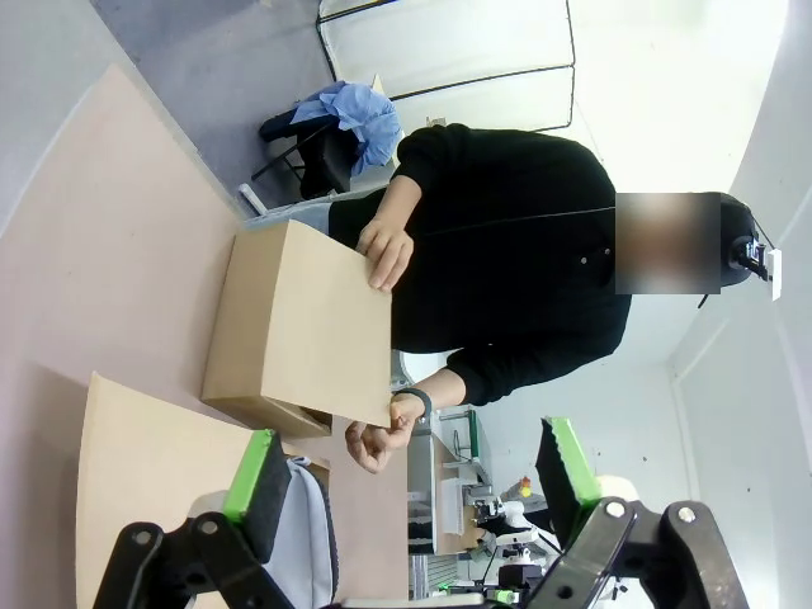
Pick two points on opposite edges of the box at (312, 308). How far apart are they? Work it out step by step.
Actual size ≈ 27.9 cm
Opposite edges: (291, 435), (324, 236)
Apparent size = √((324 − 291)² + (435 − 236)²) = 202 px
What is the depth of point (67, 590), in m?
0.239
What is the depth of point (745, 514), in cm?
202.3
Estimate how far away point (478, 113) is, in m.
3.105
